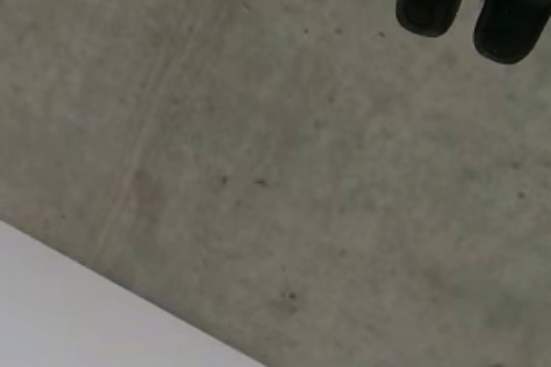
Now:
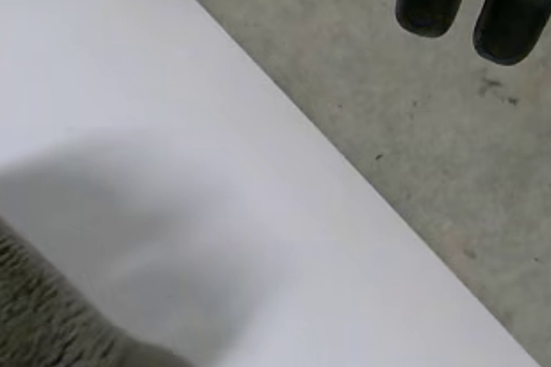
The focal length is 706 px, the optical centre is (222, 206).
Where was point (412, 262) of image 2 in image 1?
out of view
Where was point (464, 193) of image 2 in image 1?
out of view
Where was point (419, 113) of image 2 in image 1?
out of view
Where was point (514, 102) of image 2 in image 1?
out of view
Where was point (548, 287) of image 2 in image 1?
out of view
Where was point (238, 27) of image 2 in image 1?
out of view
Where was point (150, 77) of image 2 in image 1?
out of view
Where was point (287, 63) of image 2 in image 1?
out of view
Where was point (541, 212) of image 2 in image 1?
out of view
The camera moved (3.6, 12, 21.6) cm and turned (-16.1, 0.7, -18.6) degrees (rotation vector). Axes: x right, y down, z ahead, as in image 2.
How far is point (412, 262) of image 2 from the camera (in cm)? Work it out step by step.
Same point in image 1: out of view, so can't triangulate
Depth ≈ 46.0 cm
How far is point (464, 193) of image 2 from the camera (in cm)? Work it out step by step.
Same point in image 1: out of view, so can't triangulate
Depth ≈ 49.3 cm
